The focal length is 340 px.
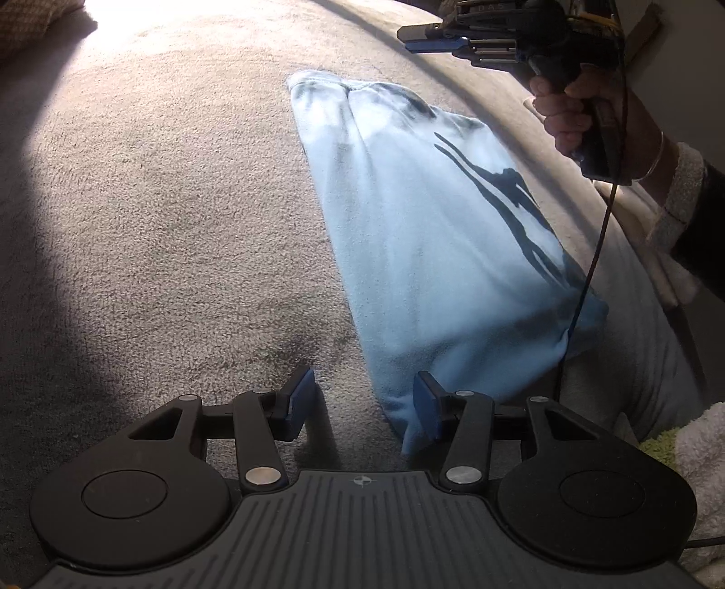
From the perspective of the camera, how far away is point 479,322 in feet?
0.621

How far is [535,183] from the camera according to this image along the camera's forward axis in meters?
0.362

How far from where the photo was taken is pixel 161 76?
20.5cm

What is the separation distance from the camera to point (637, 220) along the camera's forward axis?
44.9cm

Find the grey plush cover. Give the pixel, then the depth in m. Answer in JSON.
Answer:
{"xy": [181, 204], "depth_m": 0.162}

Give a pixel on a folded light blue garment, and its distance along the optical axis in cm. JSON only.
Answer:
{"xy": [434, 253], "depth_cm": 20.2}

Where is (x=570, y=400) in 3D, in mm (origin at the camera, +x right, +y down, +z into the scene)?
(155, 77, 212)

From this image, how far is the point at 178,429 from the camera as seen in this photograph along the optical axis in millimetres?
72

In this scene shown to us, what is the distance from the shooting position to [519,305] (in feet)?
0.695

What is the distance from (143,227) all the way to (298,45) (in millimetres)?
315

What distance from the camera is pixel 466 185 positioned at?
0.254 meters

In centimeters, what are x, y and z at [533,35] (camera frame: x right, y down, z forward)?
(12.6, -19.5, 17.1)

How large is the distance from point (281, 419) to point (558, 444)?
2.87 inches

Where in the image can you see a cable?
(597,253)

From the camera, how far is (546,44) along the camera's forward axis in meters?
0.173

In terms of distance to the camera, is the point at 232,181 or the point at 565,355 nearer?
the point at 232,181

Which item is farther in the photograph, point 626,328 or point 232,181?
point 626,328

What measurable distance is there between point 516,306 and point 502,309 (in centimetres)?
1.5

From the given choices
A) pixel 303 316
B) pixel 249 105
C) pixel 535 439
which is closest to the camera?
pixel 535 439

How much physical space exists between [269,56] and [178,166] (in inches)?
7.79
